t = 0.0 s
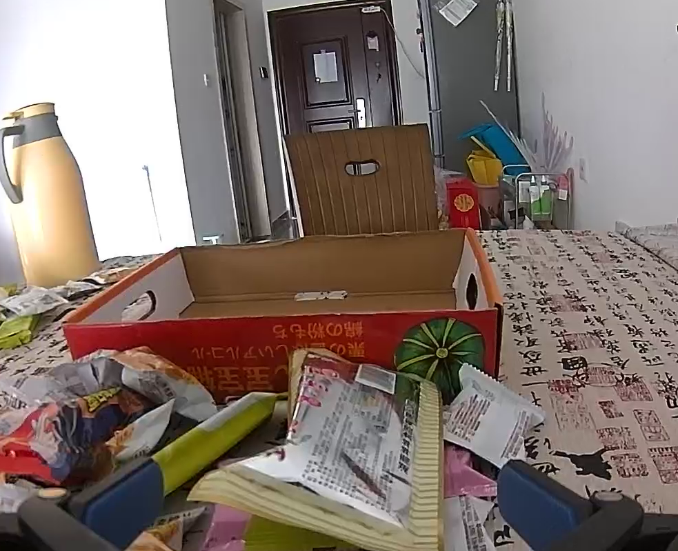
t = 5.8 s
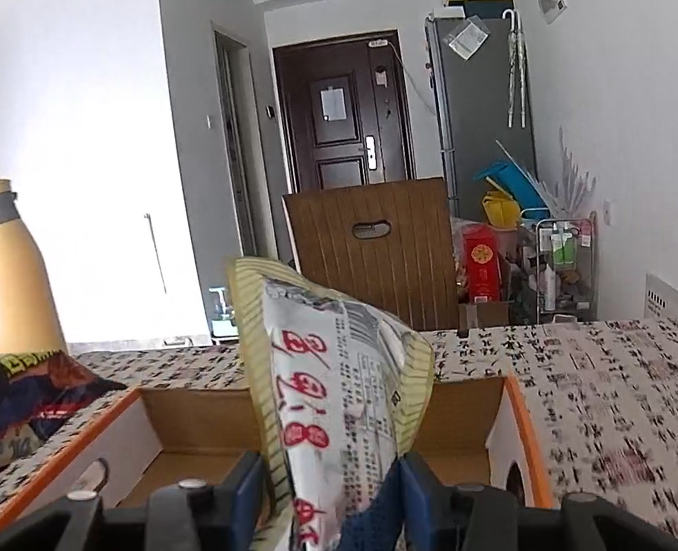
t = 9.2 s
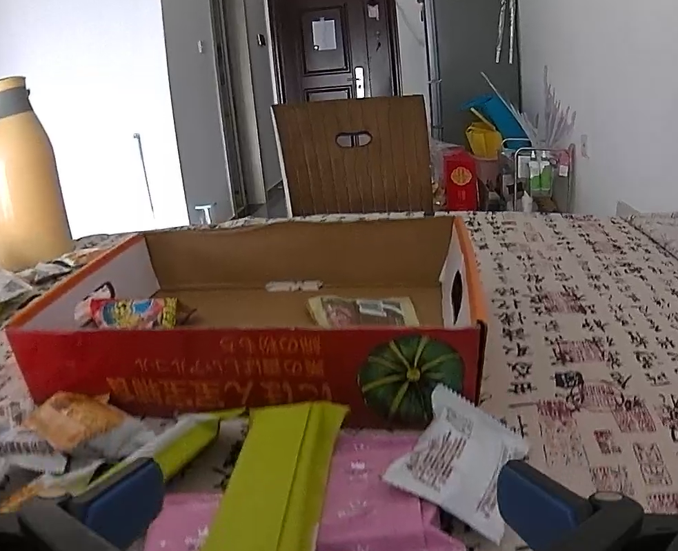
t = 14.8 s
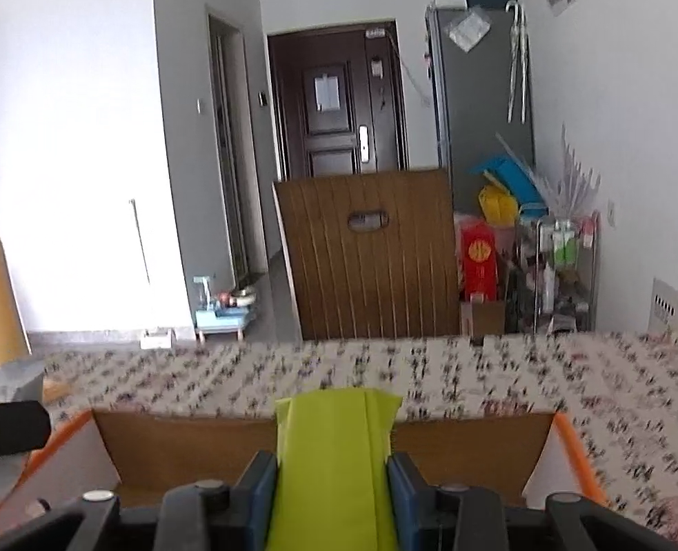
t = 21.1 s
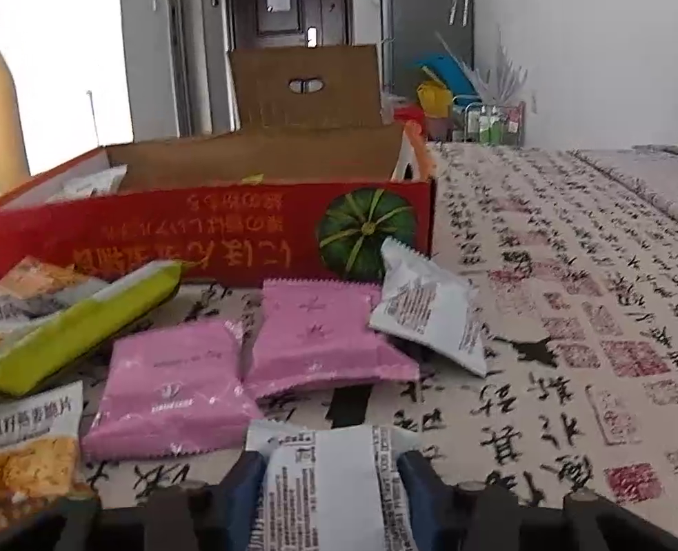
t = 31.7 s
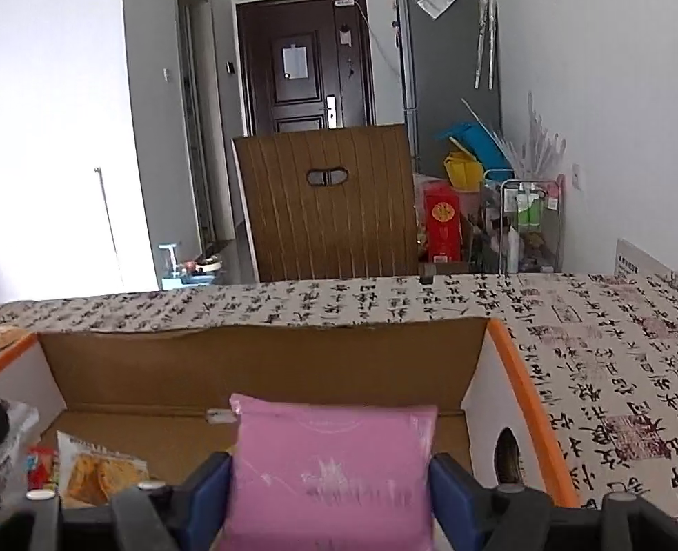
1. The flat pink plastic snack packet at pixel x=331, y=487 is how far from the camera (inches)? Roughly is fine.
Approximately 5 inches.
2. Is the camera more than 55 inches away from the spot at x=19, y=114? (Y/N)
Y.
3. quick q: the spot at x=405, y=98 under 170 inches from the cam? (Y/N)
Y.
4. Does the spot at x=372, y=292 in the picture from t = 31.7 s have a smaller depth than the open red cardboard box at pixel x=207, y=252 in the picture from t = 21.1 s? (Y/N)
N.
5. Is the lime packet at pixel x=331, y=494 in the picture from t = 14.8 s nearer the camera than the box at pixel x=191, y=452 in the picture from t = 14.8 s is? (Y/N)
Y.
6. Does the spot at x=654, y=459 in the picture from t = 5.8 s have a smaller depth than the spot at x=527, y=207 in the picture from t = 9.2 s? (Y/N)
Y.
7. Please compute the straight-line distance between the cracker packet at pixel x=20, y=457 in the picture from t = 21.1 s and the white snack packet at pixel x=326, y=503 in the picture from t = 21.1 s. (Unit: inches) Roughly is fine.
Approximately 5 inches.
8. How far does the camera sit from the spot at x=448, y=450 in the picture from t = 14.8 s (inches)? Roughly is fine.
Approximately 12 inches.
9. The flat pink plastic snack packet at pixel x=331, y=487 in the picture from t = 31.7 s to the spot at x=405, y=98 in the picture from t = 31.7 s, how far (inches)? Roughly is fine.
Approximately 122 inches.
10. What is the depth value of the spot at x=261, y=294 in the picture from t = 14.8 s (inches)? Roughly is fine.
Approximately 142 inches.
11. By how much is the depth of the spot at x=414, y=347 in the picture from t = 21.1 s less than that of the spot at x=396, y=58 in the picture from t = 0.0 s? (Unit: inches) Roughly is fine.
172 inches.
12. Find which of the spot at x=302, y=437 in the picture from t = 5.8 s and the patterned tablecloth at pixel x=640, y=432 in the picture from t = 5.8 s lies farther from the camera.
The patterned tablecloth at pixel x=640, y=432 in the picture from t = 5.8 s.
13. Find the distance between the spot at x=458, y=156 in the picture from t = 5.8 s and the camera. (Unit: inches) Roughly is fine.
Approximately 117 inches.
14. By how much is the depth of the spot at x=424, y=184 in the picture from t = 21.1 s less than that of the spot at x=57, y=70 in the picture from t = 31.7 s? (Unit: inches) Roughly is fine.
84 inches.
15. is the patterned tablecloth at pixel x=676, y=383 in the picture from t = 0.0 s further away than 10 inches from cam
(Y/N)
Y.
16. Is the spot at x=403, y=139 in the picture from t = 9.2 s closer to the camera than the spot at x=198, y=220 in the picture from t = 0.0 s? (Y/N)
Y.
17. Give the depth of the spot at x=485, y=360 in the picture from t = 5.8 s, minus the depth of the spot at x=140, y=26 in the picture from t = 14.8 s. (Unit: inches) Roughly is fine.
-73 inches.
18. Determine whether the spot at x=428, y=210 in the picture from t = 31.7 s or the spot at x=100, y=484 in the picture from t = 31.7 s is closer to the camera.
The spot at x=100, y=484 in the picture from t = 31.7 s.
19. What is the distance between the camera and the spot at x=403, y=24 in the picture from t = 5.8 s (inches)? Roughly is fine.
Approximately 172 inches.
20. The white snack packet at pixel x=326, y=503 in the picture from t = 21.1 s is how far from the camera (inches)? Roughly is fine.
Approximately 5 inches.
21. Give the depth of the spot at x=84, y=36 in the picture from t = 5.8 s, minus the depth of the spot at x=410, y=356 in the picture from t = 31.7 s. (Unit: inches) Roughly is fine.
90 inches.
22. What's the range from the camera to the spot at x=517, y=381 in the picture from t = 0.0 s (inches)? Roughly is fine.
Approximately 14 inches.
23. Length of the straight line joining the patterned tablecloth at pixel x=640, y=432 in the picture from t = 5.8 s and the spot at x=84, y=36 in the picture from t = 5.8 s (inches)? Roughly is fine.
Approximately 129 inches.
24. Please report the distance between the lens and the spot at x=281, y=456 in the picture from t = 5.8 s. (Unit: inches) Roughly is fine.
Approximately 4 inches.
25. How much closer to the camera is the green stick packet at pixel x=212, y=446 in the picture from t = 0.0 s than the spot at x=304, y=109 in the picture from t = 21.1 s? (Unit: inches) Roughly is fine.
40 inches.
